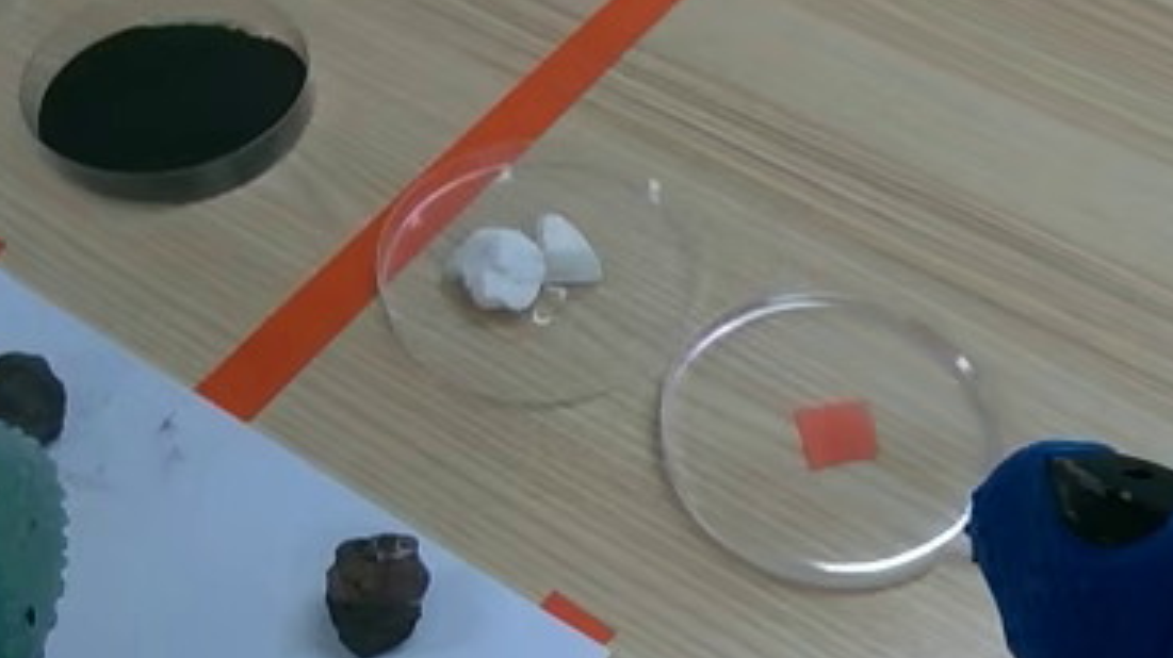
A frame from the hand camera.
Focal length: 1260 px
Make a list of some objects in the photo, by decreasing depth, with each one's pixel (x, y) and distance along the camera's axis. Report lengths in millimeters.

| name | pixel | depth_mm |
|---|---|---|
| white chalk piece | [570, 260] | 352 |
| clear petri dish | [580, 343] | 347 |
| white chalk piece | [500, 269] | 345 |
| clear petri dish | [832, 442] | 332 |

